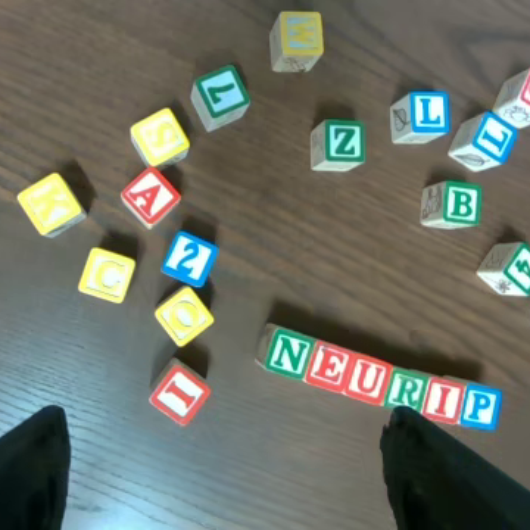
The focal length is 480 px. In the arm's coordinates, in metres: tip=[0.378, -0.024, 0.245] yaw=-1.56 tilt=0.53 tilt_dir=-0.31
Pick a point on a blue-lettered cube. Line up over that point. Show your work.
Blue-lettered cube: pixel (420, 119)
Spot straight below the gripper: (158, 326)
Offset right in the picture ≈ 0.185 m
Offset up in the picture ≈ 0.151 m
Picture right, in the arm's axes = (cos(yaw), sin(yaw)) = (cos(-1.56), sin(-1.56)) = (0.011, -1.000)
Picture up, in the arm's axes = (-sin(yaw), cos(yaw)) = (1.000, 0.011)
Move = offset right × picture right + offset up × picture up = 0.185 × (0.011, -1.000) + 0.151 × (1.000, 0.011) = (0.153, -0.183) m
New position = tip + move = (0.378, -0.024) + (0.153, -0.183) = (0.531, -0.207) m
Distance to move = √(0.153² + (-0.183)²) = 0.239 m
Already lined up (within 0.02 m)? 0.239 ≥ 0.02, so no
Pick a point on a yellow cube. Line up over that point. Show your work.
Yellow cube: pixel (184, 317)
Spot straight below the gripper: (158, 326)
Offset right in the picture ≈ 0.016 m
Offset up in the picture ≈ 0.009 m
Picture right, in the arm's axes = (cos(yaw), sin(yaw)) = (cos(-1.56), sin(-1.56)) = (0.011, -1.000)
Picture up, in the arm's axes = (-sin(yaw), cos(yaw)) = (1.000, 0.011)
Move = offset right × picture right + offset up × picture up = 0.016 × (0.011, -1.000) + 0.009 × (1.000, 0.011) = (0.009, -0.016) m
New position = tip + move = (0.378, -0.024) + (0.009, -0.016) = (0.387, -0.040) m
Distance to move = √(0.009² + (-0.016)²) = 0.018 m
Already lined up (within 0.02 m)? 0.018 < 0.02, so yes
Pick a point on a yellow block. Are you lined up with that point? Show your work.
Yellow block: pixel (109, 267)
Spot straight below the gripper: (158, 326)
Offset right in the picture ≈ -0.033 m
Offset up in the picture ≈ 0.041 m
Picture right, in the arm's axes = (cos(yaw), sin(yaw)) = (cos(-1.56), sin(-1.56)) = (0.011, -1.000)
Picture up, in the arm's axes = (-sin(yaw), cos(yaw)) = (1.000, 0.011)
Move = offset right × picture right + offset up × picture up = -0.033 × (0.011, -1.000) + 0.041 × (1.000, 0.011) = (0.041, 0.033) m
New position = tip + move = (0.378, -0.024) + (0.041, 0.033) = (0.419, 0.009) m
Distance to move = √(0.041² + 0.033²) = 0.053 m
Lined up (within 0.02 m)? 0.053 ≥ 0.02, so no
